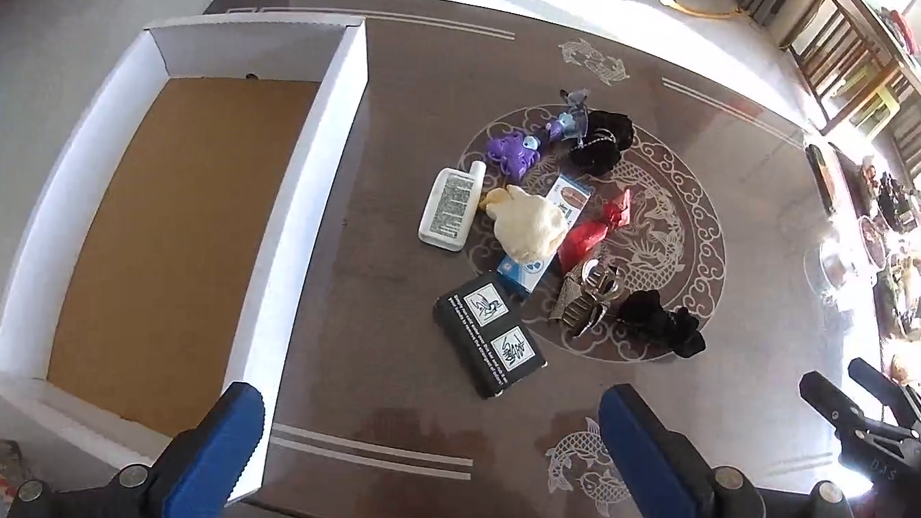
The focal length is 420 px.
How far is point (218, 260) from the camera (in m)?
0.41
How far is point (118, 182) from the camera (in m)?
0.43
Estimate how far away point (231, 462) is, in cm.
9.2
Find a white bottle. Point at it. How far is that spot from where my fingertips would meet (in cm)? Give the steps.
Where the fingertips would meet: at (425, 379), depth ≈ 13.1 cm
White bottle: at (455, 194), depth ≈ 43.6 cm
Ahead = object depth - fingertip depth = 43.6 - 13.1 = 30.5 cm
Right of the fingertips ≈ 3.1 cm
Down from the fingertips ≈ -11.3 cm
Total distance = √(ahead² + right² + down²) = √(30.5² + 3.1² + (-11.3)²) = 32.7 cm
